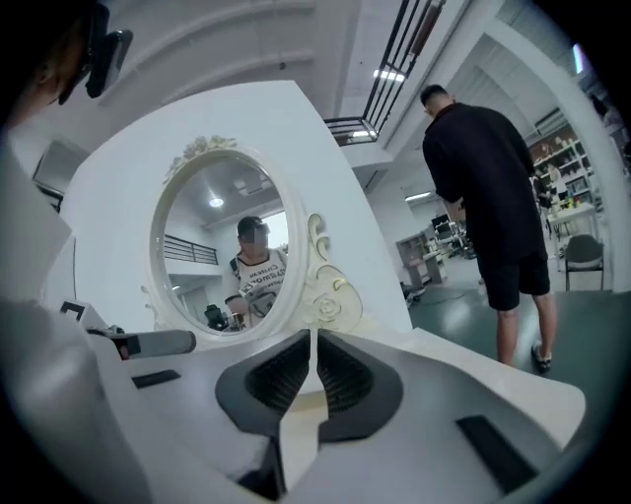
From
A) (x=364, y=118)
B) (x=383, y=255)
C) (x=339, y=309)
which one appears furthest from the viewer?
(x=364, y=118)

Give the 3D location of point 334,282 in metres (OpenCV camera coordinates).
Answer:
(0.043, 0.073, 0.355)

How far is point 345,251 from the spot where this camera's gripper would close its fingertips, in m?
0.289

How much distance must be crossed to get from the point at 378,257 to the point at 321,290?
7.58 inches

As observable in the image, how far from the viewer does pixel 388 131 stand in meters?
1.978

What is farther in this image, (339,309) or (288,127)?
(288,127)

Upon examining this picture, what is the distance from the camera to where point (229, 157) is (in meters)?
0.406

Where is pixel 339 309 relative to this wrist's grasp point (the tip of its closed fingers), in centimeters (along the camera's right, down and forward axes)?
(6.1, 8.4, 23.2)

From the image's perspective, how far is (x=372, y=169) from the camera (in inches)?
99.38

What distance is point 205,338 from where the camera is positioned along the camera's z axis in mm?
309

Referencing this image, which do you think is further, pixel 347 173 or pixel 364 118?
pixel 364 118

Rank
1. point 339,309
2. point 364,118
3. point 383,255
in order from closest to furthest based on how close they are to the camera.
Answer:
point 339,309 → point 383,255 → point 364,118

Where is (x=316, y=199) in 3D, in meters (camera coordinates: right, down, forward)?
(0.000, -0.146, 0.393)

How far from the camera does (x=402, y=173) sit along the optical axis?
3.127m

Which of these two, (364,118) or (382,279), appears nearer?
(382,279)

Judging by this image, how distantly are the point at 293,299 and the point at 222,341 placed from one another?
0.726 ft

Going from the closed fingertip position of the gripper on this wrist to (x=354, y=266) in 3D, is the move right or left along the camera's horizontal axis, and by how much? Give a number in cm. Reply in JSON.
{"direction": "right", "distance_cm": 10.4}

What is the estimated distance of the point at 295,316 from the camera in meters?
0.337

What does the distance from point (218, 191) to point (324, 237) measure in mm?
398

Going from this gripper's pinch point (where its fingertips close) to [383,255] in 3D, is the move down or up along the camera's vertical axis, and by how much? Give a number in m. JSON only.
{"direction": "up", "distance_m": 0.044}

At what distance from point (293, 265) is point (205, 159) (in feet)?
1.600

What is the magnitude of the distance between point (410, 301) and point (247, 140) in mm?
2446

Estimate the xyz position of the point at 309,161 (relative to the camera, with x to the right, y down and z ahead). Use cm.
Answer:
(-2.5, -28.4, 42.1)

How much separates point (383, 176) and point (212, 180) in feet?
11.710

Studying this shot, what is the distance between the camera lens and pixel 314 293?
0.347m

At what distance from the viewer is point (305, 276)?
0.350 m

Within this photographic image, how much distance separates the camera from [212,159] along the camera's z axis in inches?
15.90
